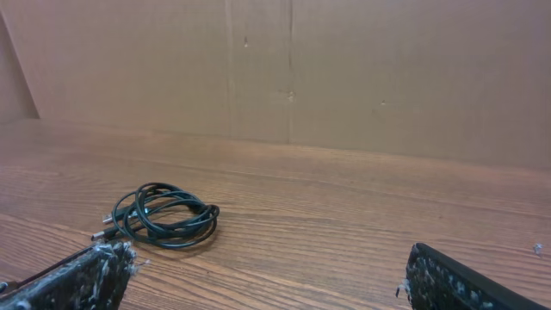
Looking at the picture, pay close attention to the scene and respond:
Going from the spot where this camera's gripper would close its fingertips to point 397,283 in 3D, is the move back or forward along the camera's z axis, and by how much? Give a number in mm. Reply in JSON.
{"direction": "forward", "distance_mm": 203}

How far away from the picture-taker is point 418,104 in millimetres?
541

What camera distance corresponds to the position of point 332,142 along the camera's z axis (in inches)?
24.47

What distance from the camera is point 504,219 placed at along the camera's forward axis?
390mm

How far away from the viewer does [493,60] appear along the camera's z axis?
18.88 inches

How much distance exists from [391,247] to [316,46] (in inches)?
15.59

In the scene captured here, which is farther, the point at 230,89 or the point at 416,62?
the point at 230,89

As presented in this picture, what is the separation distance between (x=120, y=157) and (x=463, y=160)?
720 millimetres

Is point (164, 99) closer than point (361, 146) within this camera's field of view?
No

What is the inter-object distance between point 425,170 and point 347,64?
25.3cm

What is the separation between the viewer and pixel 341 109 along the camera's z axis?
0.589 meters

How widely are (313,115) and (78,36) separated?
637 mm

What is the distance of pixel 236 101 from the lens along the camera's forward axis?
2.141 feet

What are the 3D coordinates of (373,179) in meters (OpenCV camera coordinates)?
(0.179, 0.046, 0.500)

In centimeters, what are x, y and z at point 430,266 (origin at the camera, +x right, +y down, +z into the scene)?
(4.7, 3.4, 8.3)

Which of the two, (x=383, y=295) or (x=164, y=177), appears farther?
(x=164, y=177)

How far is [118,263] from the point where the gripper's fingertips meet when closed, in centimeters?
4.8

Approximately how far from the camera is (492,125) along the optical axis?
20.39 inches

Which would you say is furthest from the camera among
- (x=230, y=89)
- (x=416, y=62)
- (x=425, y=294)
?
(x=230, y=89)

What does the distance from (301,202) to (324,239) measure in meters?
0.086

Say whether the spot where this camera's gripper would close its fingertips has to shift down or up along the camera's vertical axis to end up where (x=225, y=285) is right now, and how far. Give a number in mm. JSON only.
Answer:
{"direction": "down", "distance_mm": 108}

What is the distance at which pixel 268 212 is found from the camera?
0.419 metres

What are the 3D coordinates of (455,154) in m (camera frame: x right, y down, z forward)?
(0.364, 0.002, 0.556)

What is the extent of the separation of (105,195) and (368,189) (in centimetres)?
44.7

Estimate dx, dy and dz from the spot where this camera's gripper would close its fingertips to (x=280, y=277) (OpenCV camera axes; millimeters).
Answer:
(8, 103, 215)

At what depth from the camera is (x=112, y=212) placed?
1.312ft

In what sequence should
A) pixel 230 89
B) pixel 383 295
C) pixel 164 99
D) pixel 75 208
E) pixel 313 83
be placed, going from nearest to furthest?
pixel 383 295 → pixel 75 208 → pixel 313 83 → pixel 230 89 → pixel 164 99
